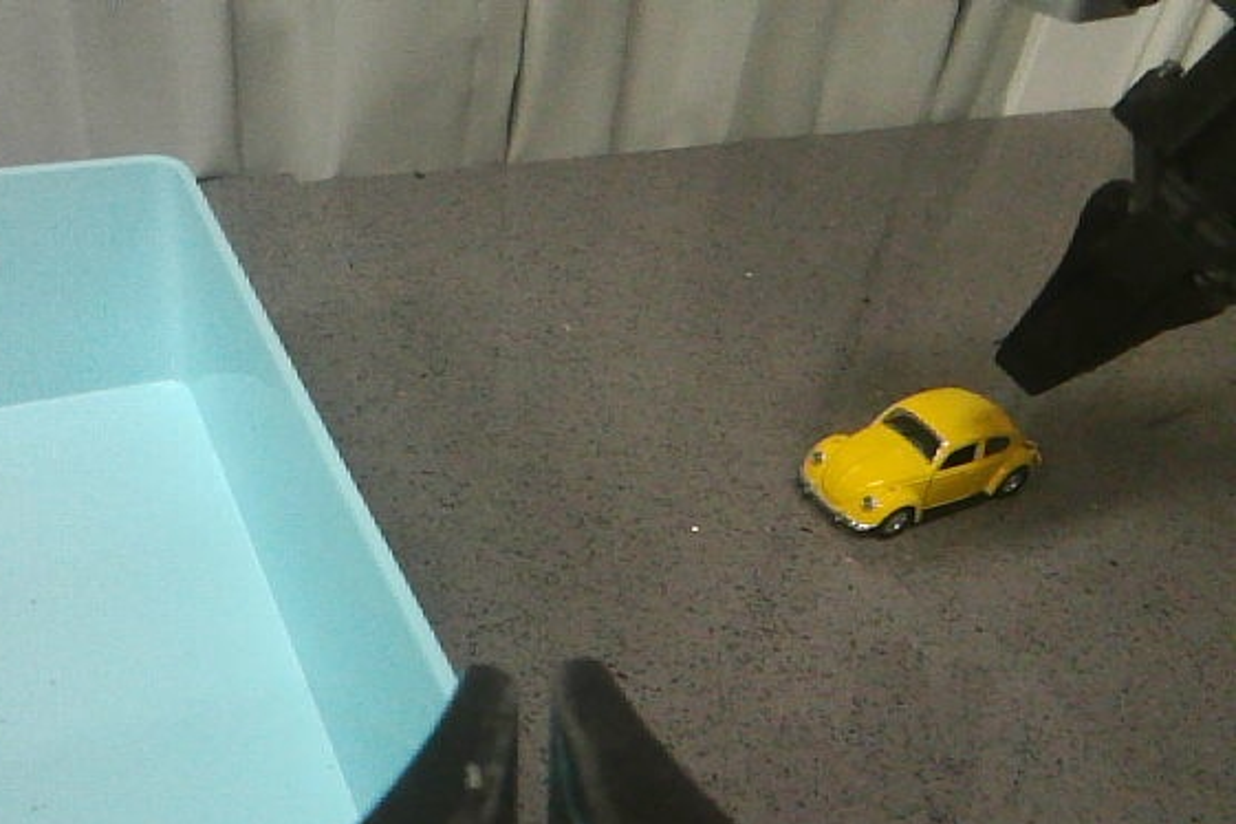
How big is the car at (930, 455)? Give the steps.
Real span ≈ 9.3 cm
Endpoints: (813, 496), (1017, 425)
Apparent span = √((1017 - 813)² + (496 - 425)²) = 216 px
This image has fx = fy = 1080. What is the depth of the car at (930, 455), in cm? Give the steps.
Depth = focal length × real span / apparent span = 1080 × 9.3 / 216 = 46.5 cm
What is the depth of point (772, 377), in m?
0.54
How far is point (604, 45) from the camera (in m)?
0.68
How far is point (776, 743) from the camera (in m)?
0.37
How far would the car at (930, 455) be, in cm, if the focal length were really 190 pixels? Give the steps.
Depth = focal length × real span / apparent span = 190 × 9.3 / 216 = 8.2 cm
